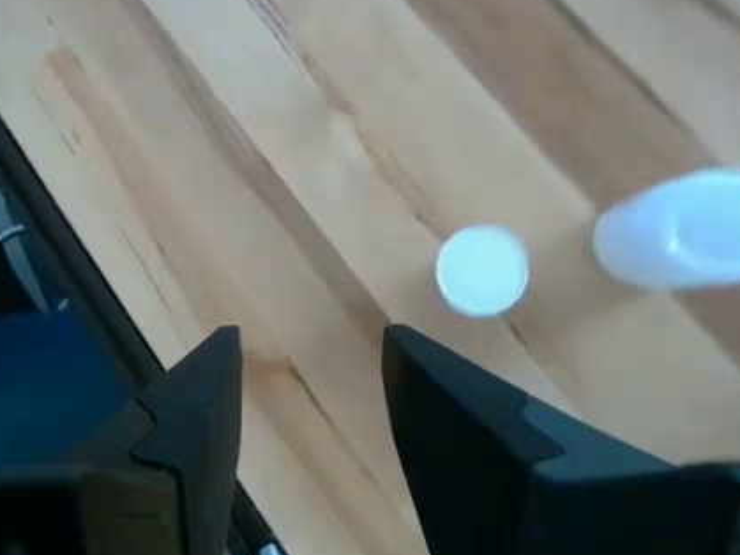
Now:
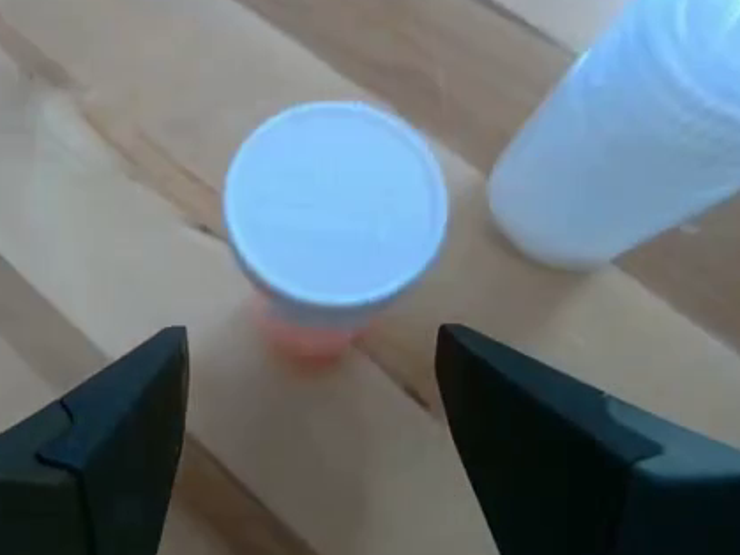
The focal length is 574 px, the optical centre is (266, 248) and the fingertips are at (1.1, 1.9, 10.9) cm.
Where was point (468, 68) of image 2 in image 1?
[613, 138]
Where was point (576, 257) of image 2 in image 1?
[640, 280]
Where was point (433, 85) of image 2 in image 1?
[582, 146]
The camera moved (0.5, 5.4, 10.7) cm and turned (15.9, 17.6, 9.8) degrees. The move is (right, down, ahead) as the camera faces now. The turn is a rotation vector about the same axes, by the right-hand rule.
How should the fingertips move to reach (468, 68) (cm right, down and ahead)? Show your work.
Same point in image 1: (613, 138)
Lens distortion: small
Without the rotation = (613, 138) rotated by (-15.9, -17.6, -9.8) degrees = (392, 267)
Parallax in y = 267 - 68 = 199 px
Pixels from centre = 267 - 248 = 19 px
Depth = (focal length * move down - pixels from centre * move ahead) / parallax = (574 * 5.4 - 19 * 10.7) / 199 = (3099.6 - 203.3) / 199 = 2896.3 / 199 = 14.6 cm
Right of the camera = (x - centre x) * depth / focal length = (468 - 266) * 14.6 / 574 = 5.1 cm
Down from the camera = (y - centre y) * depth / focal length = (68 - 248) * 14.6 / 574 = -4.6 cm
From the fingertips = (right, down, depth) - fingertips = (5.1, -4.6, 14.6) - (1.1, 1.9, 10.9) = (4.0, -6.5, 3.7) cm
Between the fingers? no
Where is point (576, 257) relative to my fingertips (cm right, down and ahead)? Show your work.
Same point in image 1: (640, 280)
Lens distortion: small
Without the rotation = (640, 280) rotated by (-15.9, -17.6, -9.8) degrees = (447, 386)
Parallax in x = 447 - 576 = -129 px
Pixels from centre = 447 - 266 = 181 px
Depth = (focal length * move right - pixels from centre * move ahead) / parallax = (574 * 0.5 - 181 * 10.7) / (-129) = (287 - 1936.7) / (-129) = -1649.7 / (-129) = 12.8 cm
Right of the camera = (x - centre x) * depth / focal length = (576 - 266) * 12.8 / 574 = 6.9 cm
Down from the camera = (y - centre y) * depth / focal length = (257 - 248) * 12.8 / 574 = 0.2 cm
From the fingertips = (right, down, depth) - fingertips = (6.9, 0.2, 12.8) - (1.1, 1.9, 10.9) = (5.8, -1.7, 1.9) cm
Between the fingers? no
